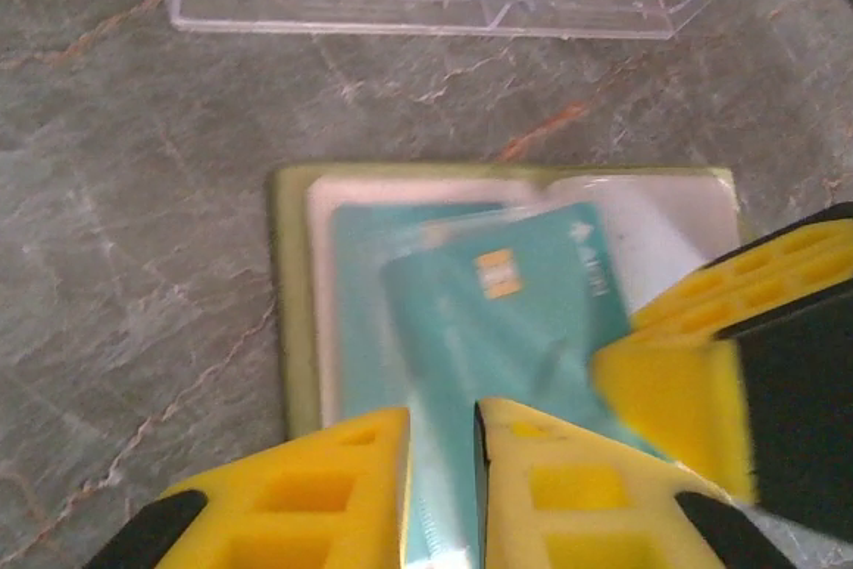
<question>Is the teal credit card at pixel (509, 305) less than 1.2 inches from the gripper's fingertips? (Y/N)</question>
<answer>N</answer>
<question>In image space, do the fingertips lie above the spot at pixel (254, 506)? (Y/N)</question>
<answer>Y</answer>
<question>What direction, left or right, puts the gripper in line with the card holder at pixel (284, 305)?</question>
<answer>Left</answer>
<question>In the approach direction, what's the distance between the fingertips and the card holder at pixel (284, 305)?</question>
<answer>0.046 metres</answer>
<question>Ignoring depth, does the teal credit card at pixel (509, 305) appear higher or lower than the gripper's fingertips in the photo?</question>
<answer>Higher</answer>
